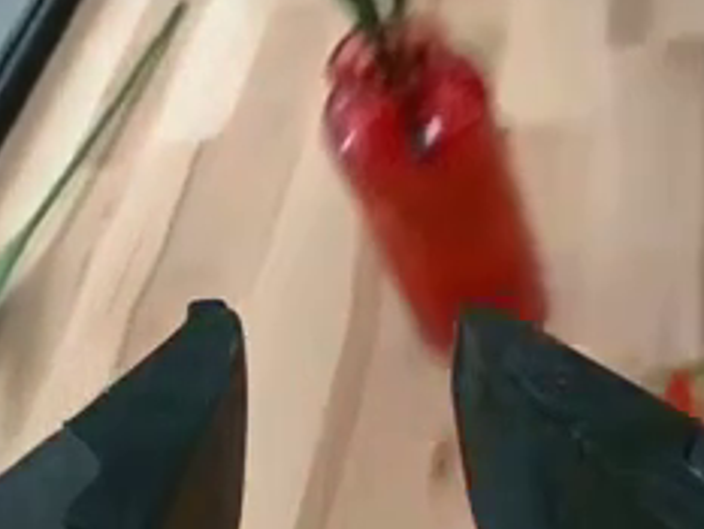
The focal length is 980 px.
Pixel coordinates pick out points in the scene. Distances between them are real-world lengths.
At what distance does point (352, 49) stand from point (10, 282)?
0.826 feet

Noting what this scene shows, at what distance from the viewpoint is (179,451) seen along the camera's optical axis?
7.1cm

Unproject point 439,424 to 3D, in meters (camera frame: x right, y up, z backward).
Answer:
(0.029, -0.055, -0.354)

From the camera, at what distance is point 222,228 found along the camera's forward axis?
1.443 ft

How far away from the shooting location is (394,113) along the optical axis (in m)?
0.278

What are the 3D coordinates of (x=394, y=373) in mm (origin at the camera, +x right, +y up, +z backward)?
(14, -39, -371)

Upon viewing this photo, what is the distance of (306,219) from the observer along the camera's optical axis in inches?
16.82

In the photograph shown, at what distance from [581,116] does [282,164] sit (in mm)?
134

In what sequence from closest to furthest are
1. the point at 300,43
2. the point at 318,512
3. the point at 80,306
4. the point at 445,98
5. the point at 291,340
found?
the point at 445,98 → the point at 318,512 → the point at 291,340 → the point at 80,306 → the point at 300,43

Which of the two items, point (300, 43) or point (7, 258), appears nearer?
point (7, 258)

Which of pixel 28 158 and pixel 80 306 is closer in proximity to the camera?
pixel 80 306

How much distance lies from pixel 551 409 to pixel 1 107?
0.500m

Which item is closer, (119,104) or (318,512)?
(318,512)

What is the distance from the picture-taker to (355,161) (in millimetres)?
288

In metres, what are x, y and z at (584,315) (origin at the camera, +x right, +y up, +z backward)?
(0.082, -0.018, -0.363)

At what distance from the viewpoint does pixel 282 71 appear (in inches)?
19.26

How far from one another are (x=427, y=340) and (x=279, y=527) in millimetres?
85

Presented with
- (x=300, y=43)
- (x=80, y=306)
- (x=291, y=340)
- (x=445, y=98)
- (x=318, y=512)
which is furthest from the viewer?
(x=300, y=43)

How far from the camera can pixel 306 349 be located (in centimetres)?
38.8

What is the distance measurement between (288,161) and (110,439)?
1.257 ft

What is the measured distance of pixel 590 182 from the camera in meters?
0.394

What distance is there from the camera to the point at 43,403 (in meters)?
0.412

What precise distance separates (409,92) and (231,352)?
195 millimetres
